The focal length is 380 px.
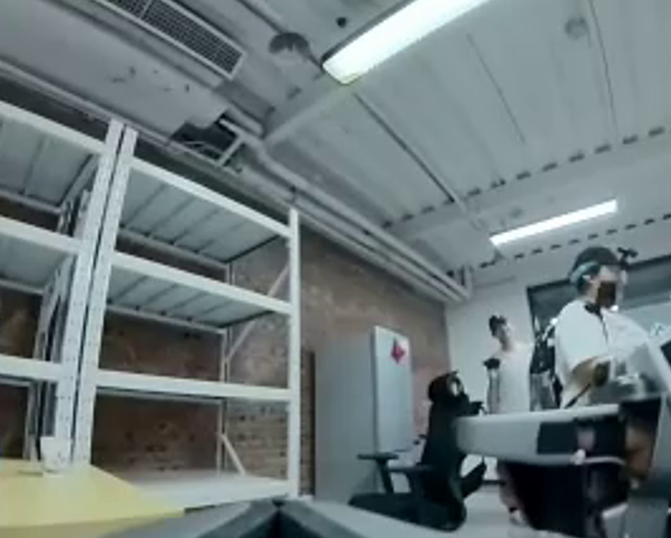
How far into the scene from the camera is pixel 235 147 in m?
2.273

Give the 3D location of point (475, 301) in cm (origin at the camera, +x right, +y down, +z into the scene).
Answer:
(192.5, 42.5, 515.2)

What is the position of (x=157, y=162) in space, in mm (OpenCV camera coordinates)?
(-1094, -689, 2211)

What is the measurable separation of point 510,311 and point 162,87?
15.249 feet

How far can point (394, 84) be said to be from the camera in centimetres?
236.1

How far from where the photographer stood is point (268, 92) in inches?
92.64

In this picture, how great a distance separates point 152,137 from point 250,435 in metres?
1.931

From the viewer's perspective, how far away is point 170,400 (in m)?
1.830

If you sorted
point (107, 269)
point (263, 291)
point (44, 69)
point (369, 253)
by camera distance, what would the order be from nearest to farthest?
point (107, 269) → point (44, 69) → point (263, 291) → point (369, 253)

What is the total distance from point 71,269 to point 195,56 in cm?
118.2

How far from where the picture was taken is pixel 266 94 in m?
2.370

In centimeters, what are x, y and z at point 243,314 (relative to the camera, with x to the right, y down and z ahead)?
(-46.8, 22.9, 189.2)

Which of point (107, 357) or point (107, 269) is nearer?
point (107, 269)

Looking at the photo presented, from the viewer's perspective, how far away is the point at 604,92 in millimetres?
2352

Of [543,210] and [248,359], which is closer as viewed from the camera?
[248,359]

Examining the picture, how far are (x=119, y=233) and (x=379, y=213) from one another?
2.566 m

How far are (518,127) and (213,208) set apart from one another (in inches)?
90.97

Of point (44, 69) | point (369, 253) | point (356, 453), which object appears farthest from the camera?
point (369, 253)

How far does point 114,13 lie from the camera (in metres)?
1.459

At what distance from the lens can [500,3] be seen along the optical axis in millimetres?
1838

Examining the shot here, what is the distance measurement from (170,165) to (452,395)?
2.203 meters

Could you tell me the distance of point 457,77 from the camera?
2311mm

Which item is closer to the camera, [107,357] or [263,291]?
[107,357]
